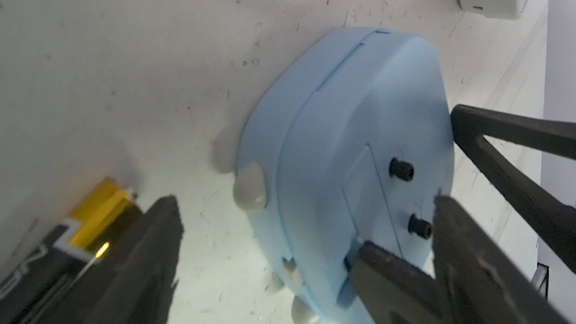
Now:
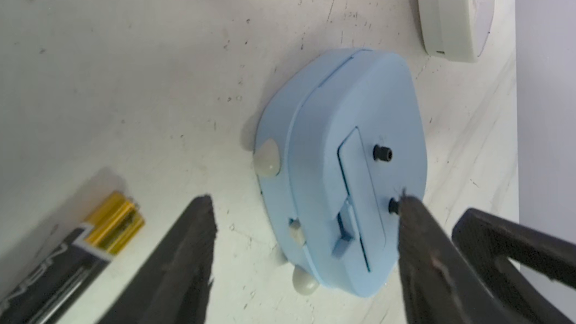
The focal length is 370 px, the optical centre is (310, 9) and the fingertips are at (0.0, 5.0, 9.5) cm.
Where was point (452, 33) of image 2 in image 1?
out of view
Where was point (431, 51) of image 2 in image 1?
[466, 6]
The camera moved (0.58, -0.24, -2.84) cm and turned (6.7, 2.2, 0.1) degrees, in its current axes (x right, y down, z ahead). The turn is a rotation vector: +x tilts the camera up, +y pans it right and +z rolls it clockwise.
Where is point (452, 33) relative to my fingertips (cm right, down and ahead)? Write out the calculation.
In image 1: out of view, so can't triangulate
Estimated depth ≈ 28.1 cm
Right of the camera = (x - centre x) * depth / focal length = (452 - 310) * 28.1 / 370 = 10.8 cm
Down from the camera = (y - centre y) * depth / focal length = (33 - 9) * 28.1 / 370 = 1.8 cm
Offset = (right, down, depth) - fingertips = (10.8, 1.8, 28.1) - (0.0, 5.0, 9.5) = (10.8, -3.2, 18.6) cm
Between the fingers? no
